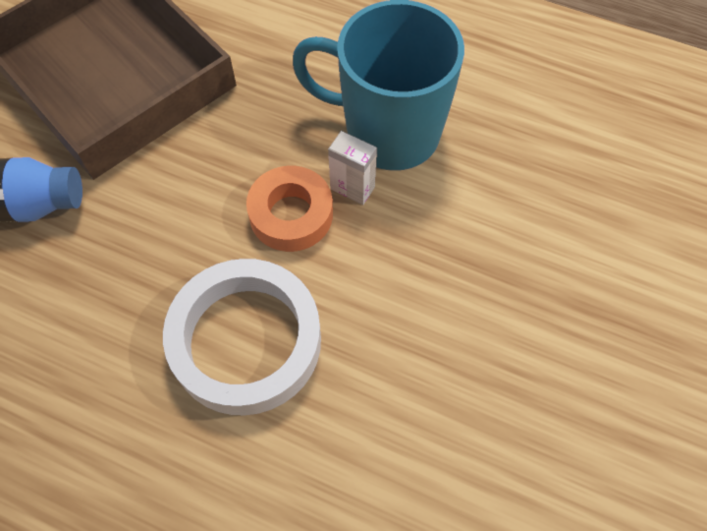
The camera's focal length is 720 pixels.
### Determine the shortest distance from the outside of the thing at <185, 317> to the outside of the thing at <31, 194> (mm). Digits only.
108

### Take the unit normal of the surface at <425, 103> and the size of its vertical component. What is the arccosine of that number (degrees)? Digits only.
88

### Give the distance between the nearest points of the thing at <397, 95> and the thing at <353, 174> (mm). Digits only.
12

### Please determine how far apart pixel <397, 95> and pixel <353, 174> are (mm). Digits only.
70

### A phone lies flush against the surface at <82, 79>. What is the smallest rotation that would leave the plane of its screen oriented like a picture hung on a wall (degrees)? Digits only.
90

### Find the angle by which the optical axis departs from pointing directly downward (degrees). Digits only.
26

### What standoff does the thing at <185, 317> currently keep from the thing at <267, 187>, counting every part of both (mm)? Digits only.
22

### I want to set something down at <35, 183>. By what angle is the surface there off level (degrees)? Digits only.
33

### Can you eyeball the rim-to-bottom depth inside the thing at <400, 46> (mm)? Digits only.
91

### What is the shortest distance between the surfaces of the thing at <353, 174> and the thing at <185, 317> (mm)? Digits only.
83

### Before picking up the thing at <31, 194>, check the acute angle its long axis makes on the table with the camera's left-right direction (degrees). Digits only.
3

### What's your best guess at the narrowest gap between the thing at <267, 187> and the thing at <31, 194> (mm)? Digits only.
124

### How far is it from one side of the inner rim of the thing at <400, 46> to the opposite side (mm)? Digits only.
78

